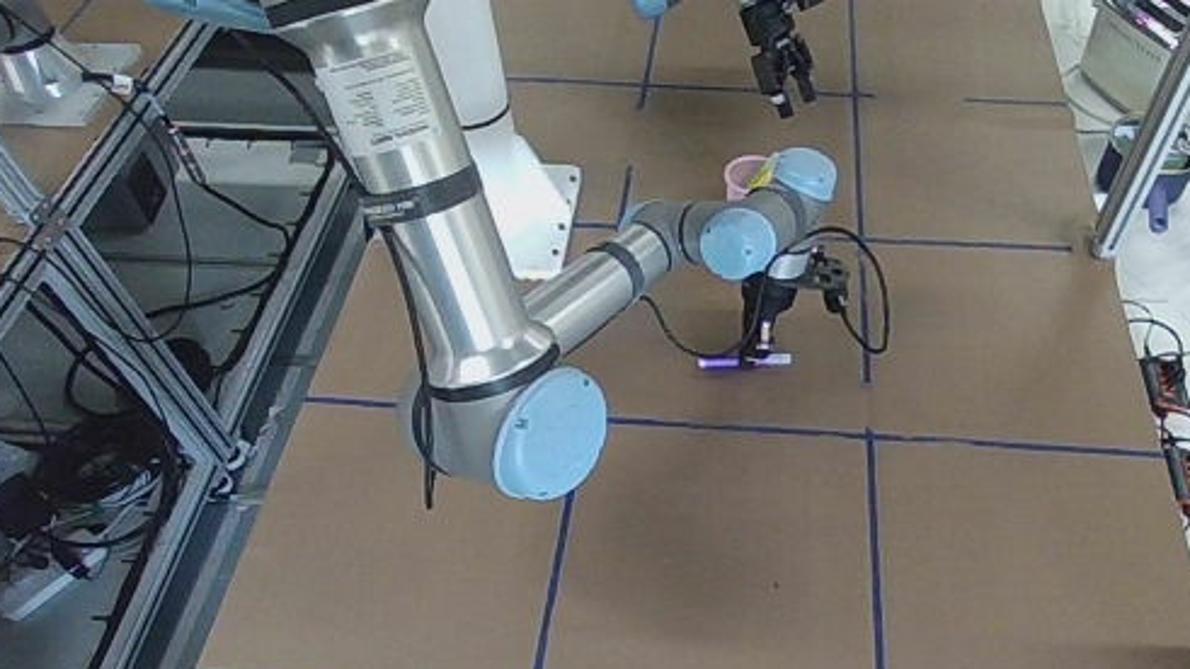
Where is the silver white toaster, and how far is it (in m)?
(1137, 25), 1.763 m
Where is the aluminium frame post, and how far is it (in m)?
(1183, 107), 1.200 m
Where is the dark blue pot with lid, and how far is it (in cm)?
(1174, 185), 165.0 cm
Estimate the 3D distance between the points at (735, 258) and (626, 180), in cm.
63.4
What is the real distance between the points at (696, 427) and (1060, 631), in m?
0.532
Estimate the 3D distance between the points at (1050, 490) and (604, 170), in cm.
91.6
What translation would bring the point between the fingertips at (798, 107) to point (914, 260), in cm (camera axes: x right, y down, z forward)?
18.9, 24.3, 1.0
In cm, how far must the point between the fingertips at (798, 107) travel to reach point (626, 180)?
32.0
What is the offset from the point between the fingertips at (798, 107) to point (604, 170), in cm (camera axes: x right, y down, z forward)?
-32.5, 6.0, 13.1
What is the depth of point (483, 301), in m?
0.714
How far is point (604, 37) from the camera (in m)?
1.805
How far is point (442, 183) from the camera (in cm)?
66.5
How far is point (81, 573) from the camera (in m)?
1.915
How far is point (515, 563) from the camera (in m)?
1.126
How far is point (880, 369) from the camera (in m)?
1.309
